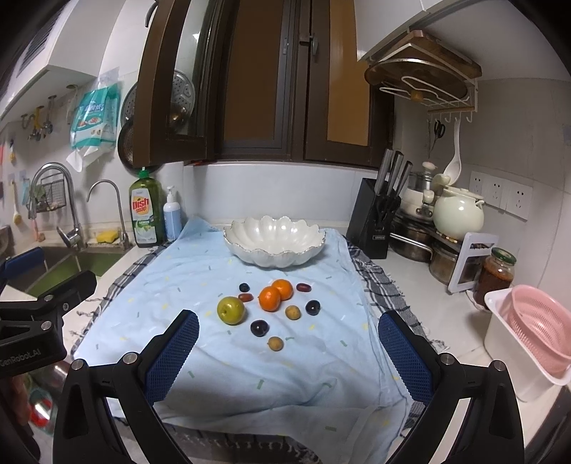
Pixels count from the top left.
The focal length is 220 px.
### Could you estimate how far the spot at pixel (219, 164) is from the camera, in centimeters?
67.0 centimeters

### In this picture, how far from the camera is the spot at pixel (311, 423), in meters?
0.192 meters

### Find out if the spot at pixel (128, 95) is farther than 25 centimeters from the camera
yes

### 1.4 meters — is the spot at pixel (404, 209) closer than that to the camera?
yes

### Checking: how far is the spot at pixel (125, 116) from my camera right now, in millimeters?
523 millimeters

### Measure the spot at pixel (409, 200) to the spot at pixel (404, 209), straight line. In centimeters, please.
3.6 centimeters

